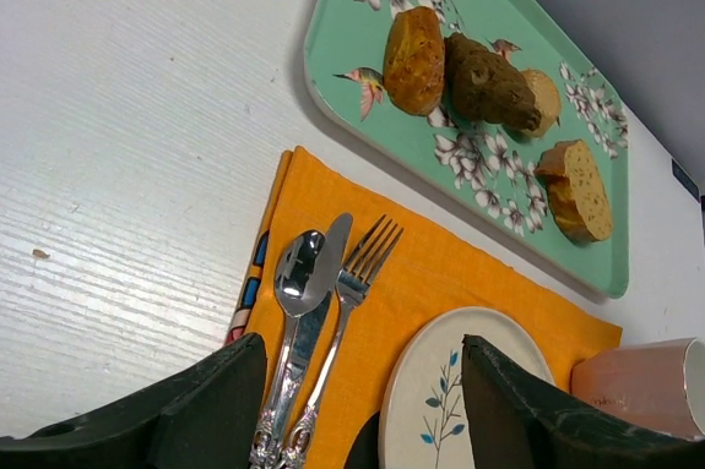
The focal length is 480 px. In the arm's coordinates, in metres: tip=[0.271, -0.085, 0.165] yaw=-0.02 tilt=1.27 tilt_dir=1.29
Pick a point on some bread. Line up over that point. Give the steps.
Bread: pixel (580, 207)
Spot straight below the gripper: (195, 382)
Offset right in the picture ≈ 0.361 m
Offset up in the picture ≈ 0.200 m
Picture right, in the arm's axes = (cos(yaw), sin(yaw)) = (cos(-0.02), sin(-0.02)) = (1.000, -0.020)
Picture up, in the arm's axes = (-sin(yaw), cos(yaw)) = (0.020, 1.000)
Move = offset right × picture right + offset up × picture up = 0.361 × (1.000, -0.020) + 0.200 × (0.020, 1.000) = (0.365, 0.193) m
Target = tip + move = (0.271, -0.085) + (0.365, 0.193) = (0.636, 0.108) m
Length of the move = √(0.365² + 0.193²) = 0.413 m
Lined up already (within 0.02 m)? 0.413 ≥ 0.02, so no
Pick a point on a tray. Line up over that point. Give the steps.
Tray: pixel (480, 164)
Spot straight below the gripper: (195, 382)
Offset right in the picture ≈ 0.234 m
Offset up in the picture ≈ 0.215 m
Picture right, in the arm's axes = (cos(yaw), sin(yaw)) = (cos(-0.02), sin(-0.02)) = (1.000, -0.020)
Picture up, in the arm's axes = (-sin(yaw), cos(yaw)) = (0.020, 1.000)
Move = offset right × picture right + offset up × picture up = 0.234 × (1.000, -0.020) + 0.215 × (0.020, 1.000) = (0.238, 0.210) m
Target = tip + move = (0.271, -0.085) + (0.238, 0.210) = (0.509, 0.125) m
Length of the move = √(0.238² + 0.210²) = 0.317 m
Lined up already (within 0.02 m)? 0.317 ≥ 0.02, so no
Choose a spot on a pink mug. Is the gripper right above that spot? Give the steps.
Pink mug: pixel (662, 387)
Spot straight below the gripper: (195, 382)
Offset right in the picture ≈ 0.348 m
Offset up in the picture ≈ 0.010 m
Picture right, in the arm's axes = (cos(yaw), sin(yaw)) = (cos(-0.02), sin(-0.02)) = (1.000, -0.020)
Picture up, in the arm's axes = (-sin(yaw), cos(yaw)) = (0.020, 1.000)
Move = offset right × picture right + offset up × picture up = 0.348 × (1.000, -0.020) + 0.010 × (0.020, 1.000) = (0.348, 0.003) m
Target = tip + move = (0.271, -0.085) + (0.348, 0.003) = (0.619, -0.082) m
Length of the move = √(0.348² + 0.003²) = 0.348 m
Lined up (within 0.02 m)? 0.348 ≥ 0.02, so no
